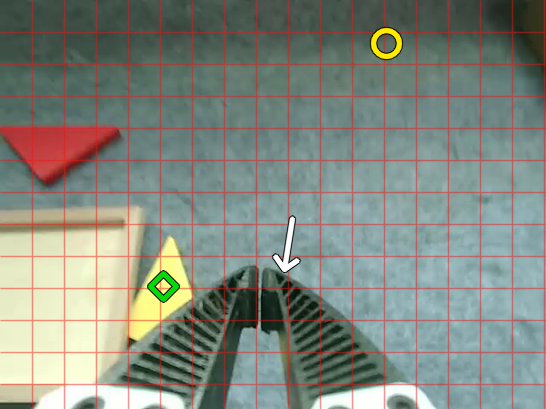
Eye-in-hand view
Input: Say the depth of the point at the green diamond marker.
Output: It's 25.5 cm away.
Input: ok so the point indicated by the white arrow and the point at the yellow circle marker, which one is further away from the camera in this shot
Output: The point at the yellow circle marker.
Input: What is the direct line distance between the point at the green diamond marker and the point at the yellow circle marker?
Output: About 28.3 cm, straight-line.
